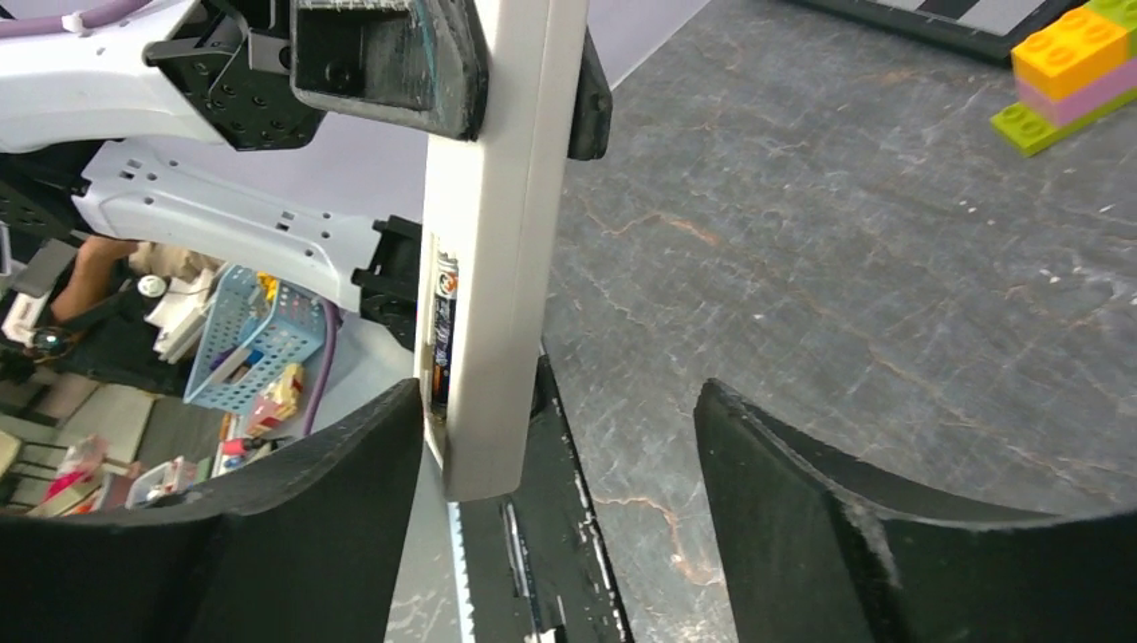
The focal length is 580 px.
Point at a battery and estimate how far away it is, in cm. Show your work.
Pixel: (448, 264)
Endpoints: (437, 414), (448, 255)
Size in pixels = sqrt((448 - 437)**2 + (414 - 255)**2) = 159 px
True size ~ 3.8 cm
Distance = focal length * true size / size in pixels = 580 * 3.8 / 159 = 13.9 cm
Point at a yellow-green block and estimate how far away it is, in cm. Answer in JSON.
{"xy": [1025, 127], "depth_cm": 31.8}
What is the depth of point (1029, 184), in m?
0.312
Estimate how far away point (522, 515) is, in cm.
42.6
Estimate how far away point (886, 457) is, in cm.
29.4
